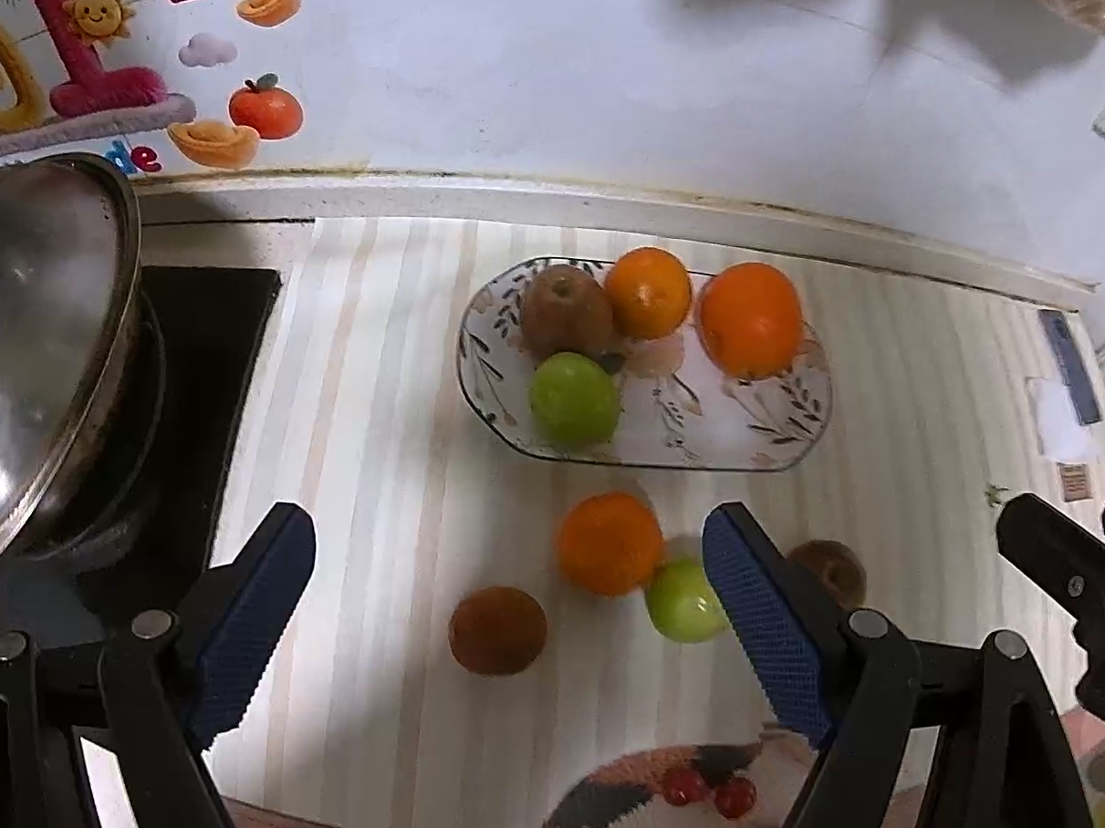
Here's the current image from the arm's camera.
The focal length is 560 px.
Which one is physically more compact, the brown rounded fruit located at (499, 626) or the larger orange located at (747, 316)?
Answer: the brown rounded fruit
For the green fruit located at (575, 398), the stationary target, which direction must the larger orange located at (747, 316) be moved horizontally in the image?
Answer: left
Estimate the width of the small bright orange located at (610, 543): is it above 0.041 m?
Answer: yes
